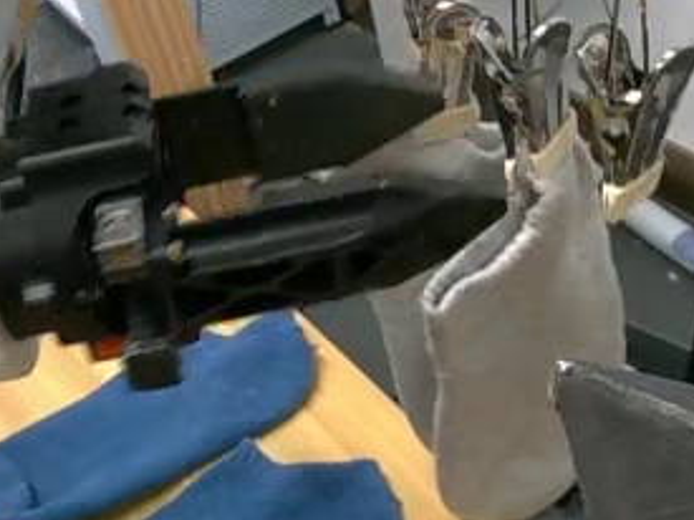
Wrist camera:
[request] What's the distance to the point at (36,258) from the camera position (m)?
[reply] 0.204
[request] Is the point at (6,496) nearer to the camera than the point at (682,503), or the other way round?
[reply] point at (682,503)
[request] What's farther from the viewpoint: the point at (591,369) or the point at (92,230)?
[reply] point at (92,230)
[request] Measure how far the point at (6,496) and the point at (682,503) are from each other. Use m.
[reply] 0.411
